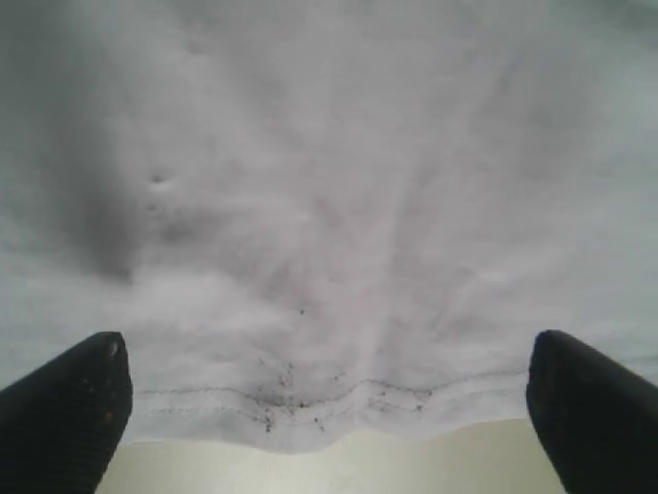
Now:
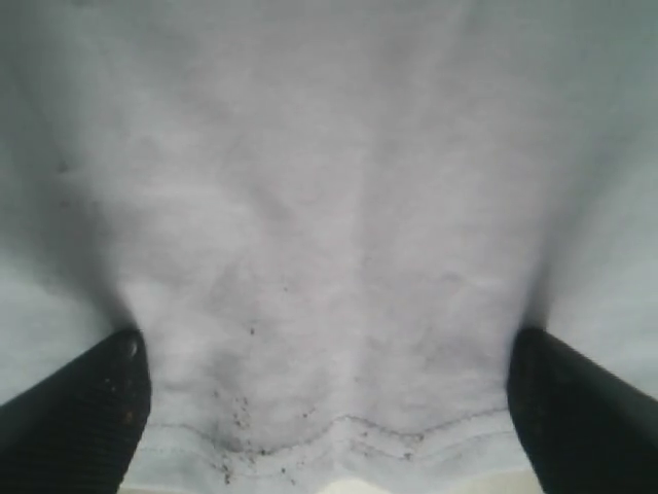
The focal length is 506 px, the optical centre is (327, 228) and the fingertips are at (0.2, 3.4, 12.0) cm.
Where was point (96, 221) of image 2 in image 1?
[178, 223]
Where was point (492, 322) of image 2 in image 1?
[496, 307]
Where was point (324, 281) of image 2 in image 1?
[361, 273]
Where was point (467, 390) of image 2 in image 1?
[468, 358]
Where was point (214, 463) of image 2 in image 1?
[256, 416]
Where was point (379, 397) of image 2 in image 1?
[398, 364]
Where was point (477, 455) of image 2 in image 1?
[469, 407]
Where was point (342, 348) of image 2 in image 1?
[370, 325]
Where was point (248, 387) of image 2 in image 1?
[294, 355]
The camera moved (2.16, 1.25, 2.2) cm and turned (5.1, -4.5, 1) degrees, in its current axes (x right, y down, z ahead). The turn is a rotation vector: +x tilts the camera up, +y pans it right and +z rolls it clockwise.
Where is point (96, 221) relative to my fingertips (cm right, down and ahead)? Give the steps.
In image 1: (178, 223)
Lens distortion: small
Corrected for the turn = (178, 223) rotated by (-5.1, 4.5, -1) degrees = (220, 270)
Shift in x = 220 − 96 = 124 px
Pixels from centre = 220 − 327 = -107 px
Depth = (focal length × move right − pixels from centre × move ahead) / shift = (506 × 2.16 − (-107) × 2.2) / 124 = (1092.96 − (-235.4)) / 124 = 1328.36 / 124 = 10.7 cm
Right of the camera = (x − centre x) × depth / focal length = (96 − 327) × 10.7 / 506 = -4.9 cm
Down from the camera = (y − centre y) × depth / focal length = (221 − 228) × 10.7 / 506 = -0.1 cm
From the fingertips = (right, down, depth) − fingertips = (-4.9, -0.1, 10.7) − (0.2, 3.4, 12.0) = (-5.1, -3.5, -1.3) cm
Between the fingers? no
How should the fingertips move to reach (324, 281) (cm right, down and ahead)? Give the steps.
In image 1: (361, 273)
Lens distortion: small
Corrected for the turn = (361, 273) rotated by (-5.1, 4.5, -1) degrees = (403, 319)
Shift in x = 403 − 324 = 79 px
Pixels from centre = 403 − 327 = 76 px
Depth = (focal length × move right − pixels from centre × move ahead) / shift = (506 × 2.16 − 76 × 2.2) / 79 = (1092.96 − 167.2) / 79 = 925.76 / 79 = 11.7 cm
Right of the camera = (x − centre x) × depth / focal length = (324 − 327) × 11.7 / 506 = -0.1 cm
Down from the camera = (y − centre y) × depth / focal length = (281 − 228) × 11.7 / 506 = 1.2 cm
From the fingertips = (right, down, depth) − fingertips = (-0.1, 1.2, 11.7) − (0.2, 3.4, 12.0) = (-0.3, -2.2, -0.3) cm
Between the fingers? no
